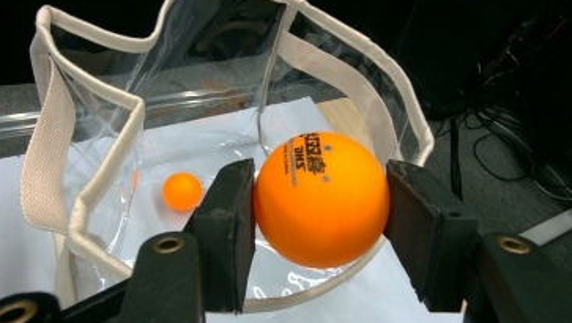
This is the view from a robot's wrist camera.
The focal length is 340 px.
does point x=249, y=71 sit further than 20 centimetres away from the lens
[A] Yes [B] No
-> [A]
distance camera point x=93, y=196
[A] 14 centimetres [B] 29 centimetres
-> [A]
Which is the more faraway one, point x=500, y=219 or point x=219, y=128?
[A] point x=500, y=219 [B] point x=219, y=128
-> [A]
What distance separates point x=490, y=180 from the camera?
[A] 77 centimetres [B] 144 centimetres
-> [B]
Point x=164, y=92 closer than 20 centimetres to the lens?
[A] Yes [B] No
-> [B]
